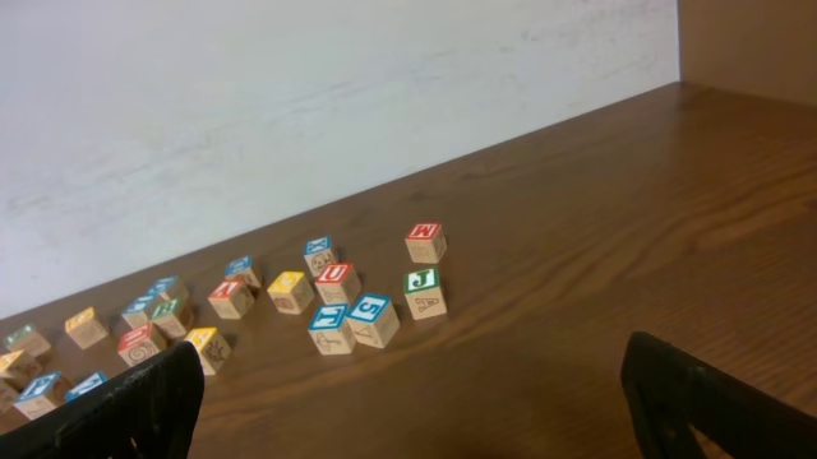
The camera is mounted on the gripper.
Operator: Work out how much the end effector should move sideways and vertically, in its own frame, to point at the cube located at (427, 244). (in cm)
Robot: 2.0cm right / 11.4cm down
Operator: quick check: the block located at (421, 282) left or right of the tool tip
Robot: Right
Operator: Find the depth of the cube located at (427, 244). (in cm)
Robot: 41.0cm
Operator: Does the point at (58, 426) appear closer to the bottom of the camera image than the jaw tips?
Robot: Yes
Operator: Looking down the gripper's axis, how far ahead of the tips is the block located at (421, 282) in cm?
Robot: 22.9cm
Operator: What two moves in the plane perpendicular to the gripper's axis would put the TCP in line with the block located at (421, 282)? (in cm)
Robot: 1.3cm right / 11.7cm down
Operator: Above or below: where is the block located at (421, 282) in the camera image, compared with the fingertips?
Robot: Above
